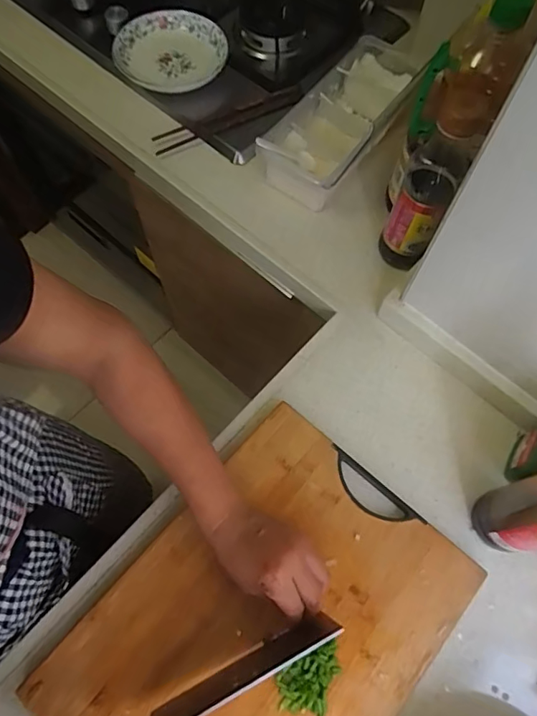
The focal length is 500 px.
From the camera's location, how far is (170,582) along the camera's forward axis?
1.653 feet

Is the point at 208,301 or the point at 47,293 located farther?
the point at 208,301

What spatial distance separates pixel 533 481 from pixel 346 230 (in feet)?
1.33

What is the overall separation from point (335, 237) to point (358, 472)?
0.33 m

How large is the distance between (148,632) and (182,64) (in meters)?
0.82

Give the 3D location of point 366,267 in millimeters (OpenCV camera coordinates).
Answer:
(133, -124, 679)

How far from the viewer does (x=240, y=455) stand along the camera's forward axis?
55.7 cm

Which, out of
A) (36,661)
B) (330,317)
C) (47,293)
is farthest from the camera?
(330,317)

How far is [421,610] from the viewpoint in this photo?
49.8cm

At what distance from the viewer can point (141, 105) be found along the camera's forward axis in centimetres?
80.7

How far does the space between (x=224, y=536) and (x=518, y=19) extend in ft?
1.83

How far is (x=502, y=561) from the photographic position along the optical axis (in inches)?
21.28

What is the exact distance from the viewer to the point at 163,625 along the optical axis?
0.49 meters

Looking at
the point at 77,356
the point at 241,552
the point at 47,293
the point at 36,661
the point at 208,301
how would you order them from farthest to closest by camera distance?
1. the point at 208,301
2. the point at 36,661
3. the point at 241,552
4. the point at 77,356
5. the point at 47,293

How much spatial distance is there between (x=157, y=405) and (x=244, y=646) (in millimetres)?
248

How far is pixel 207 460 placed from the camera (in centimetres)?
48.4

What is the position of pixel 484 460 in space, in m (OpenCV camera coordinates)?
(0.251, 0.119, 0.580)

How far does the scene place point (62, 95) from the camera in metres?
0.82

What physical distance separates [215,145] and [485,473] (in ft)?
1.95

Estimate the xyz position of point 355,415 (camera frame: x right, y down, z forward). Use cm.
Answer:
(10.4, 6.8, 59.8)

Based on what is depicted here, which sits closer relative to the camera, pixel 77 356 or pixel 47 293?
pixel 47 293

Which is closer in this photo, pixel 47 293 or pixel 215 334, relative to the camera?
pixel 47 293

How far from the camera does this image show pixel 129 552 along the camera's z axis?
52.9cm
